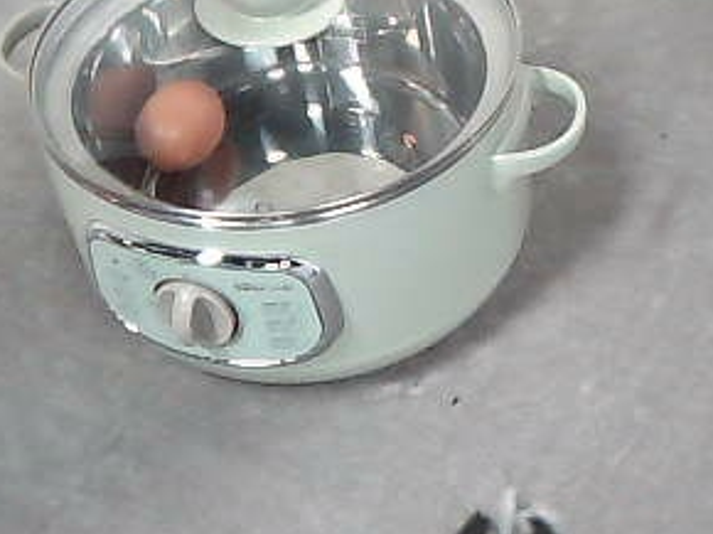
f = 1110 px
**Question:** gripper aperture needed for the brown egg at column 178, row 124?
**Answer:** 2.0 inches

